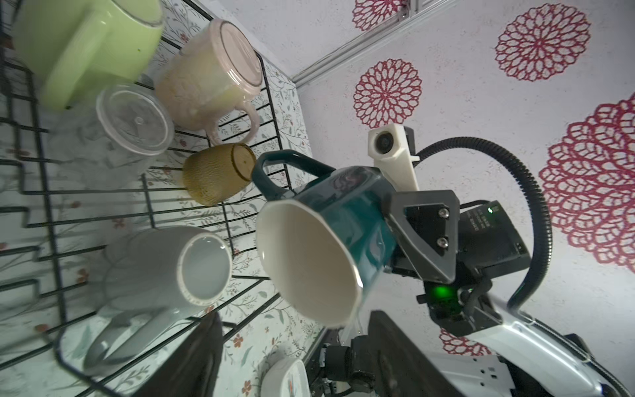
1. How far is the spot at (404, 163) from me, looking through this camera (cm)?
21.0 cm, roughly.
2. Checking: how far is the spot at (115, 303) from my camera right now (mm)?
175 mm or so.
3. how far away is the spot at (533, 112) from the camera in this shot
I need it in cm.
About 55.9 cm.
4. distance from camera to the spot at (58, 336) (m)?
Somewhere near 0.181 m.
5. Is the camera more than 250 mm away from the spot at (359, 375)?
yes
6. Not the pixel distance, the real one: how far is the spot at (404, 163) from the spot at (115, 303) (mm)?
About 268 mm apart.
